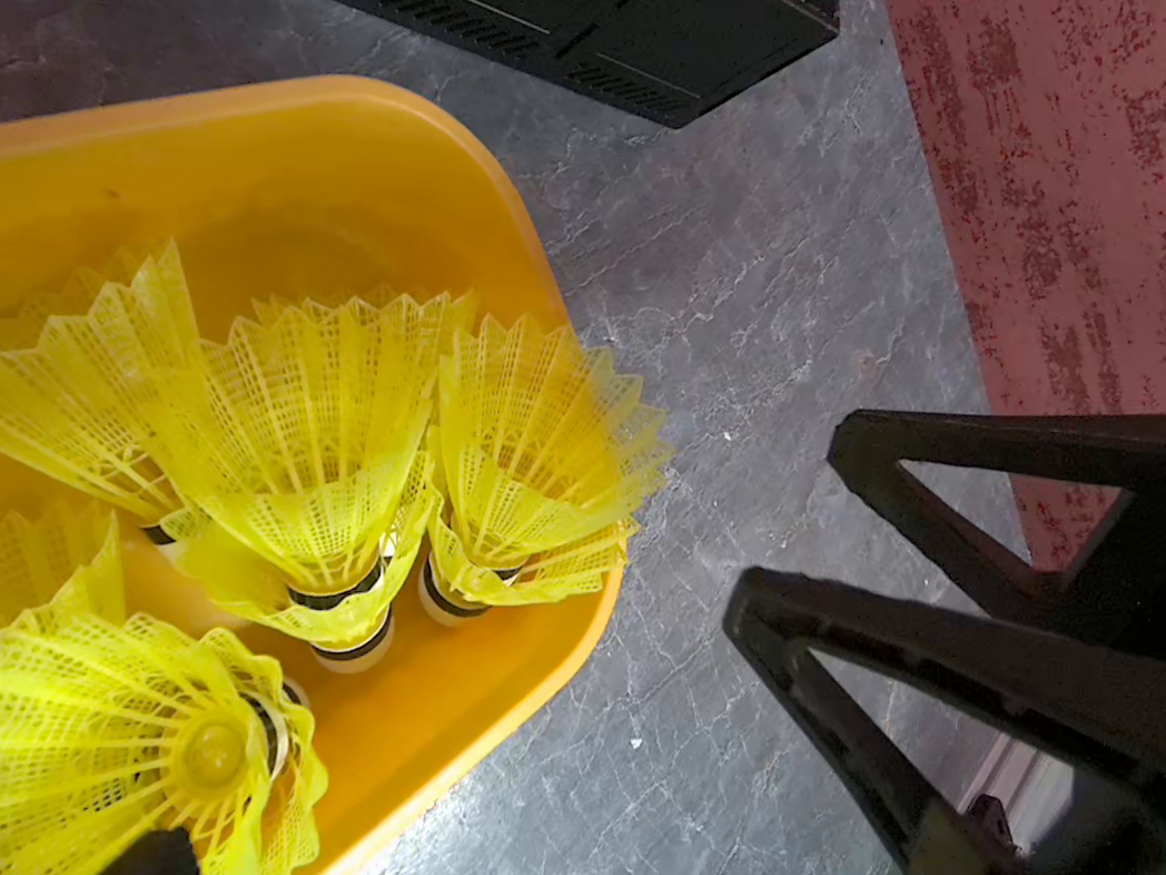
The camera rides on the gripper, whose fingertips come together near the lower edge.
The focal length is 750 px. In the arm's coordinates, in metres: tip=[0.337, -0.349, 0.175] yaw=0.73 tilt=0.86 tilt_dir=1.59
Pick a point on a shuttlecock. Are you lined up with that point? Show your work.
Shuttlecock: pixel (550, 452)
Spot straight below the gripper: (299, 724)
Error right in the picture ≈ 0.072 m
Error up in the picture ≈ 0.063 m
Picture right, in the arm's axes = (cos(yaw), sin(yaw)) = (cos(0.73), sin(0.73)) = (0.745, 0.667)
Picture up, in the arm's axes = (-sin(yaw), cos(yaw)) = (-0.667, 0.745)
Move = error right × picture right + error up × picture up = 0.072 × (0.745, 0.667) + 0.063 × (-0.667, 0.745) = (0.012, 0.095) m
Goal = tip + move = (0.337, -0.349) + (0.012, 0.095) = (0.349, -0.254) m
Distance to move = √(0.012² + 0.095²) = 0.096 m
Lined up (within 0.02 m)? 0.096 ≥ 0.02, so no
